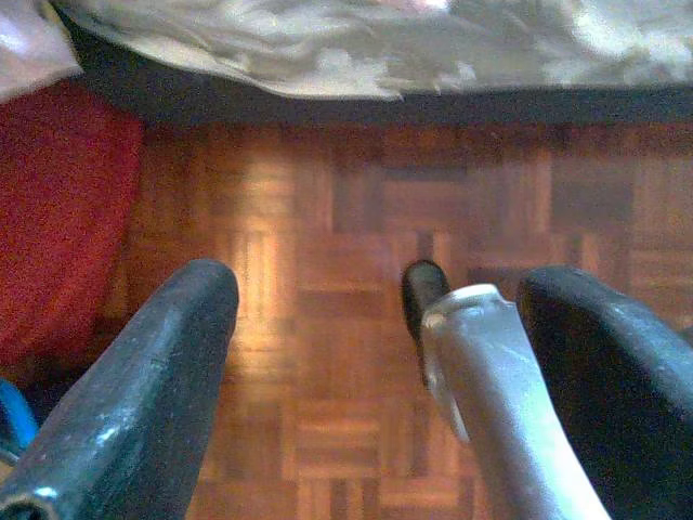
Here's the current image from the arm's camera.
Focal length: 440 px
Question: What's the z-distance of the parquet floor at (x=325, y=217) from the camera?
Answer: ~64.4 cm.

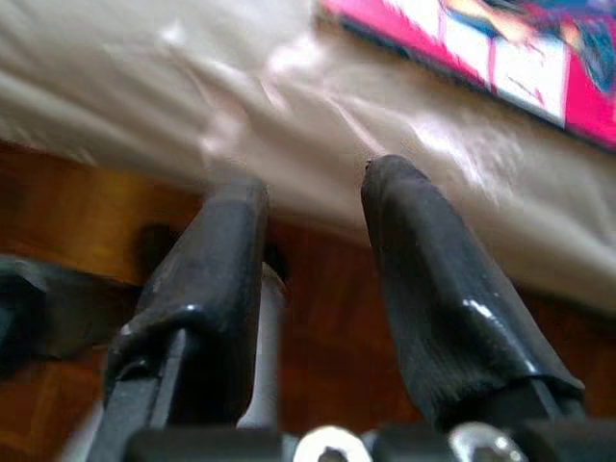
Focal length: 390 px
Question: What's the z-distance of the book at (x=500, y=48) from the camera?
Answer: ~22.2 cm.

